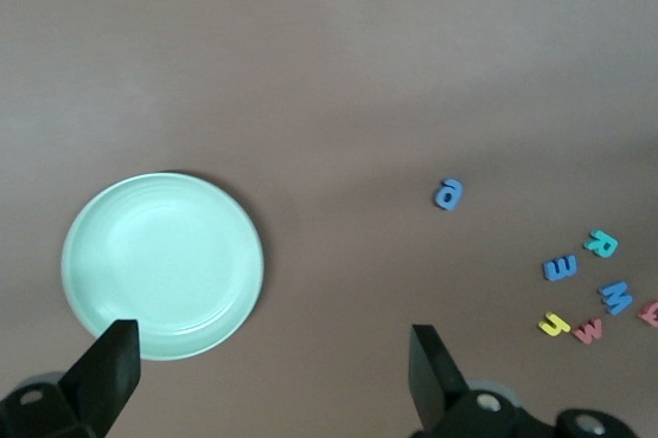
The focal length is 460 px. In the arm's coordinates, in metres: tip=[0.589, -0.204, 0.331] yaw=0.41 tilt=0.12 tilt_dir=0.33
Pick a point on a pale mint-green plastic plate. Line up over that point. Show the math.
Pale mint-green plastic plate: at (164, 253)
Going straight down, the gripper lands at: (257, 201)
Gap right in the image ~ -0.101 m
Gap up in the image ~ -0.052 m
Image right, in the arm's axes = (cos(yaw), sin(yaw)) = (cos(0.41), sin(0.41)) = (0.917, 0.399)
Image up, in the arm's axes = (-sin(yaw), cos(yaw)) = (-0.399, 0.917)
Move = gap right * image right + gap up * image up = -0.101 * (0.917, 0.399) + (-0.052) * (-0.399, 0.917) = (-0.072, -0.088) m
New position = tip + move = (0.589, -0.204) + (-0.072, -0.088) = (0.517, -0.292) m
Distance to move = sqrt((-0.072)**2 + (-0.088)**2) = 0.114 m
Lined up to begin with (within 0.02 m)? 0.114 >= 0.02, so no
